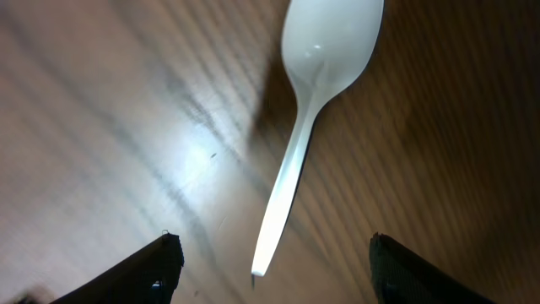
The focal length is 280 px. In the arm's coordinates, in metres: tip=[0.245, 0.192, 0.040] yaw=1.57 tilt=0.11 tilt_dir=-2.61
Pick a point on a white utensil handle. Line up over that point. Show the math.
White utensil handle: at (282, 197)
Where the gripper would land: (275, 185)
Gap right in the image: about 0.004 m
Gap up in the image: about -0.007 m
Image right, in the arm's axes = (cos(yaw), sin(yaw)) = (cos(1.57), sin(1.57)) = (0.001, 1.000)
Image up, in the arm's axes = (-sin(yaw), cos(yaw)) = (-1.000, 0.001)
Move = gap right * image right + gap up * image up = 0.004 * (0.001, 1.000) + (-0.007) * (-1.000, 0.001) = (0.007, 0.004) m
New position = tip + move = (0.245, 0.192) + (0.007, 0.004) = (0.252, 0.196) m
Length of the move = sqrt(0.007^2 + 0.004^2) = 0.008 m
Lined up to begin with (within 0.02 m)? 0.008 < 0.02, so yes
